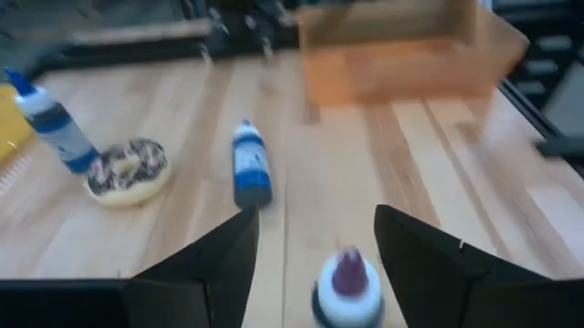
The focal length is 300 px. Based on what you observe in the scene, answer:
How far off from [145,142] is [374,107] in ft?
0.899

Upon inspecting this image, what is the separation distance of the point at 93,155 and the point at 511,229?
16.88 inches

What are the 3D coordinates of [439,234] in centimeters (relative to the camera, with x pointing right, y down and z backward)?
(3.9, 1.8, -8.0)

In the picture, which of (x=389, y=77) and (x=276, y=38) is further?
(x=276, y=38)

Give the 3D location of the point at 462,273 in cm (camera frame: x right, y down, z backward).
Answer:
(3.5, 2.2, -6.1)

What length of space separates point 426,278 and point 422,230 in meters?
0.014

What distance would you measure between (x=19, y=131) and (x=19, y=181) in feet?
0.302

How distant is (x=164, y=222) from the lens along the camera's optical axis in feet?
0.911

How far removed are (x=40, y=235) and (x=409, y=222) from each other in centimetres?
34.1

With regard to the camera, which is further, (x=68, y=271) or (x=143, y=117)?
(x=143, y=117)

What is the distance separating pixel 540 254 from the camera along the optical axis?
0.224m

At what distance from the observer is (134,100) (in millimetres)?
444

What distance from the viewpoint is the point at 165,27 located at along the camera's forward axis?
2.132ft

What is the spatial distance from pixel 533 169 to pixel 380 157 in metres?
0.143

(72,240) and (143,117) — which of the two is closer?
(72,240)

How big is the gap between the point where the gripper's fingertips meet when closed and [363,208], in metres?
0.169

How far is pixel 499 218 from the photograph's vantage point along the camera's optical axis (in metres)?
0.249

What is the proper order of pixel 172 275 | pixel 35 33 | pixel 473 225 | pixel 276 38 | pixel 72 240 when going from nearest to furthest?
pixel 172 275 < pixel 473 225 < pixel 72 240 < pixel 276 38 < pixel 35 33

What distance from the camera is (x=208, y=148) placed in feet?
1.141

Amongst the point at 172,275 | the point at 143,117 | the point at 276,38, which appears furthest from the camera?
the point at 276,38

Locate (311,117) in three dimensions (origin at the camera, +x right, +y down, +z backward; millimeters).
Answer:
(22, -63, -373)

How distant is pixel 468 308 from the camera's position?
0.194ft

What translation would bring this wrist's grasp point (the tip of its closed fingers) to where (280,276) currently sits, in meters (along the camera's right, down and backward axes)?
(-0.020, 0.067, -0.122)

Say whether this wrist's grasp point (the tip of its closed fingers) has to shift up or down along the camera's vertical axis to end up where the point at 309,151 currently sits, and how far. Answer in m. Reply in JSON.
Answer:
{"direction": "up", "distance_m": 0.036}

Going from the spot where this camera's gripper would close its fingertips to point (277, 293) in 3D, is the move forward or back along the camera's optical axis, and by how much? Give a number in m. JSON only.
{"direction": "forward", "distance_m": 0.112}

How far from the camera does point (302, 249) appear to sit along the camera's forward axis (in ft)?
0.808

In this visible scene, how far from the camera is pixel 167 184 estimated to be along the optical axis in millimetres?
313
